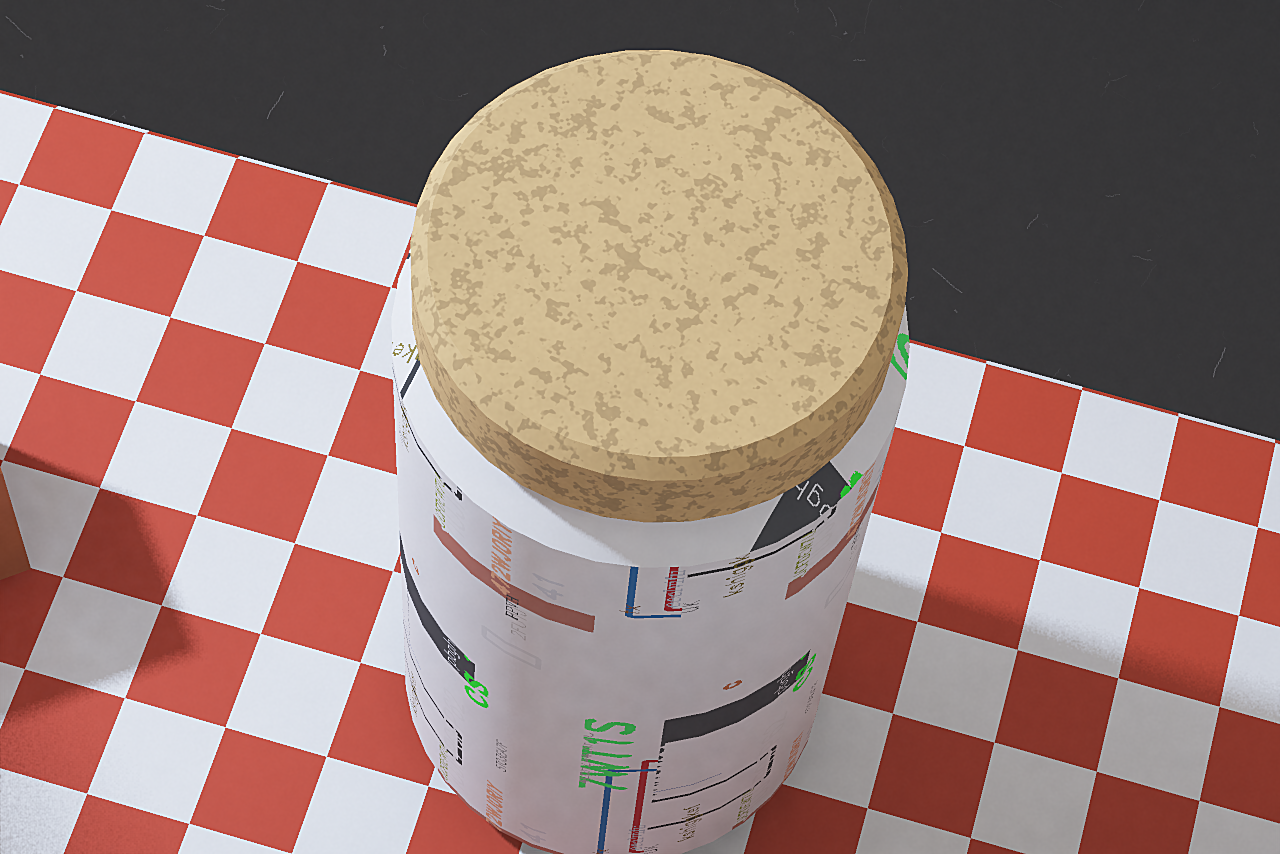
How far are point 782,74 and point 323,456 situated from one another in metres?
1.120

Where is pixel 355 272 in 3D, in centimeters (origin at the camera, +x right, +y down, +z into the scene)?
(-4.7, -2.5, 50.6)

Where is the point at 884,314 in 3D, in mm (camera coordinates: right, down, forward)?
(28, -13, 357)

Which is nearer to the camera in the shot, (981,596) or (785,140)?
(785,140)

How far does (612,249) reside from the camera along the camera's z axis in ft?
1.177

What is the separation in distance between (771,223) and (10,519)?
6.05 inches

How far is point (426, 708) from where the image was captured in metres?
0.445

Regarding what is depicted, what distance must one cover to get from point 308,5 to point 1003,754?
3.849 ft

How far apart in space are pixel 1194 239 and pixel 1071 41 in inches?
5.15

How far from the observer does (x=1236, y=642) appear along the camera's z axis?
1.588ft

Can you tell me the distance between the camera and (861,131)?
1.574 m

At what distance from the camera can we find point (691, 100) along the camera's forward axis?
0.369 meters

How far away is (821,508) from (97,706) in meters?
0.150

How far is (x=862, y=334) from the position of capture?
0.355 metres

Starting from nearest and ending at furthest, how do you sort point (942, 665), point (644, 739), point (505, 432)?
point (505, 432), point (644, 739), point (942, 665)

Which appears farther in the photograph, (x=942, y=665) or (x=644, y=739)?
(x=942, y=665)

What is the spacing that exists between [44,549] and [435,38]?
1.128m

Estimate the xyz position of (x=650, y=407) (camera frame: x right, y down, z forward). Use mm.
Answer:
(1, -2, 349)

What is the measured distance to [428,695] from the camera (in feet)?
1.441

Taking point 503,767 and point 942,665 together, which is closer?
point 503,767

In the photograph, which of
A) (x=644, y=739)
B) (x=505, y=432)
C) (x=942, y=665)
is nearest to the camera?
(x=505, y=432)

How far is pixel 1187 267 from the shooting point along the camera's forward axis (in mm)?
1547

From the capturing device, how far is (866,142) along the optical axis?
157.1cm
